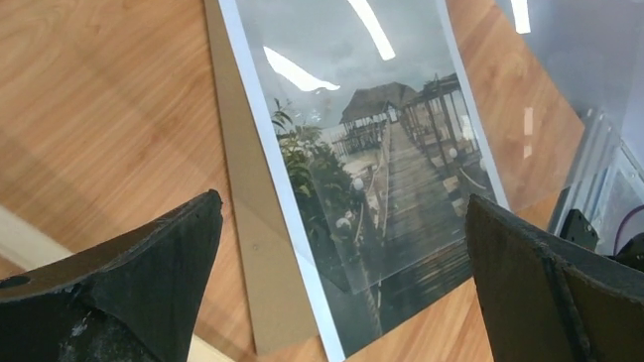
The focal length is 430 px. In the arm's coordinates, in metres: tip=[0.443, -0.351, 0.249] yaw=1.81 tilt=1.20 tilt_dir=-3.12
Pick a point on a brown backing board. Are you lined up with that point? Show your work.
Brown backing board: pixel (248, 236)
Where the gripper would land if lowered vertically: (194, 232)
Gap right in the image ~ 0.045 m
Gap up in the image ~ -0.001 m
Image right, in the arm's axes = (cos(yaw), sin(yaw)) = (cos(1.81), sin(1.81)) = (-0.237, 0.972)
Image up, in the arm's axes = (-sin(yaw), cos(yaw)) = (-0.972, -0.237)
Move = gap right * image right + gap up * image up = 0.045 * (-0.237, 0.972) + (-0.001) * (-0.972, -0.237) = (-0.010, 0.044) m
New position = tip + move = (0.443, -0.351) + (-0.010, 0.044) = (0.433, -0.307) m
Length of the move = sqrt((-0.010)**2 + 0.044**2) = 0.045 m
Lined up (within 0.02 m)? 0.045 >= 0.02, so no
